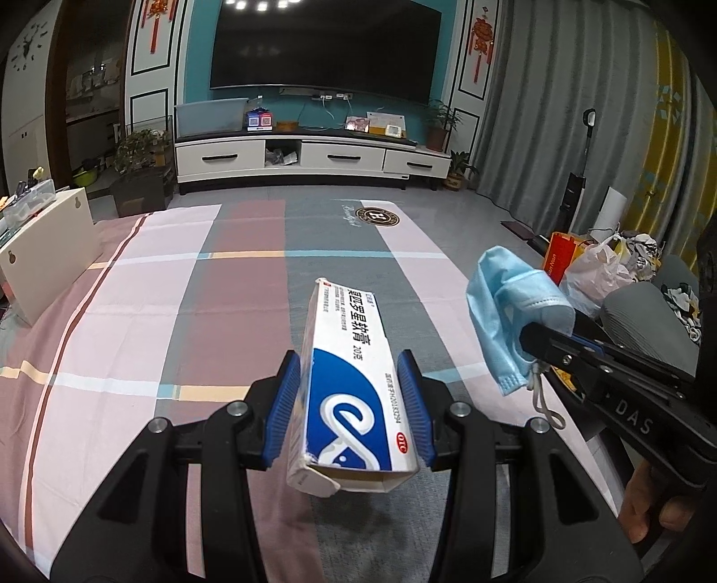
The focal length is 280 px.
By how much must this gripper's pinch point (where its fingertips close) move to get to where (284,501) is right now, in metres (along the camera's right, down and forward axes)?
(-0.042, 0.108, 0.011)

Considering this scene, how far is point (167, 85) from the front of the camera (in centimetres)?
121.9

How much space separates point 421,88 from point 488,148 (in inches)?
35.91

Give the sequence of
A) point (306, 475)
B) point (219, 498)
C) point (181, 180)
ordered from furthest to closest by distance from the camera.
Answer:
point (181, 180) > point (306, 475) > point (219, 498)

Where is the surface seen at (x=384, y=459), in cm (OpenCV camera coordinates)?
(1.2, 5.8, 8.0)

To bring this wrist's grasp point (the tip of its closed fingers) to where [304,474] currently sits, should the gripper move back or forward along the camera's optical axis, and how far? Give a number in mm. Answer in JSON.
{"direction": "back", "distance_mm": 56}

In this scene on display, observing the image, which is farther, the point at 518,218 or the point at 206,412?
the point at 518,218

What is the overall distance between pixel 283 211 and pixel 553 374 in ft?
1.59

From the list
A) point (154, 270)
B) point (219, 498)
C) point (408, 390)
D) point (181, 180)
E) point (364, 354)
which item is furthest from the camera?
point (181, 180)

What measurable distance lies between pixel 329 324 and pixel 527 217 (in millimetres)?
2461

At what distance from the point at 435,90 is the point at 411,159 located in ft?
2.49

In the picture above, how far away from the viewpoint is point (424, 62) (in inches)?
62.12

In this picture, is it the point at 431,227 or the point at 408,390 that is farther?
the point at 431,227

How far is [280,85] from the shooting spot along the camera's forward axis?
149.4cm

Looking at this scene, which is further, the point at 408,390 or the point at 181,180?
the point at 181,180

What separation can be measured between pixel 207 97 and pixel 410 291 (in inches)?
79.53

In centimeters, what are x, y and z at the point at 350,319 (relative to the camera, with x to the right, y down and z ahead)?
(0.2, 1.7, 15.0)

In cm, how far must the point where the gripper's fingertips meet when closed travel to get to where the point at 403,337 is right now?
15.7

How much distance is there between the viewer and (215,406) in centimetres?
18.8

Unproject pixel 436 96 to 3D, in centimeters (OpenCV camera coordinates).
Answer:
(76.2, -163.9, 184.2)

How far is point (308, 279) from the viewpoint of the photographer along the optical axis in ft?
1.08

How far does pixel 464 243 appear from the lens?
1.46 metres

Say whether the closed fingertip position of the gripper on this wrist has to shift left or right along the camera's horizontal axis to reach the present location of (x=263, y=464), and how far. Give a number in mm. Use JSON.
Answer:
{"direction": "left", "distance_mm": 24}

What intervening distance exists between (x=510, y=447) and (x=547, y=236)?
235.3cm

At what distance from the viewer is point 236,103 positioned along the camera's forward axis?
1353 millimetres

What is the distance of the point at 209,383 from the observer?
20.3cm

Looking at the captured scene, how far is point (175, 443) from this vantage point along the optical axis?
2.46 inches
